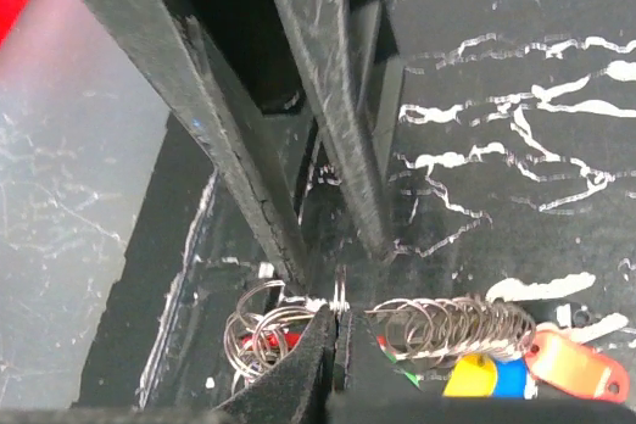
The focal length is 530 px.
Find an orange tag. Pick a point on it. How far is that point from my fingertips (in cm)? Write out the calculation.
Where the fingertips would meet: pixel (339, 321), depth ≈ 14.9 cm
Orange tag: pixel (569, 366), depth ≈ 23.9 cm
Forward = object depth − fingertip depth = 23.9 − 14.9 = 9.0 cm
Right of the fingertips ≈ 9.9 cm
Down from the fingertips ≈ 3.1 cm
Distance = √(forward² + right² + down²) = √(9.0² + 9.9² + 3.1²) = 13.7 cm
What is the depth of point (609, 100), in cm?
29.7
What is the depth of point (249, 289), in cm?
32.6
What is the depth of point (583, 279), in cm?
26.4
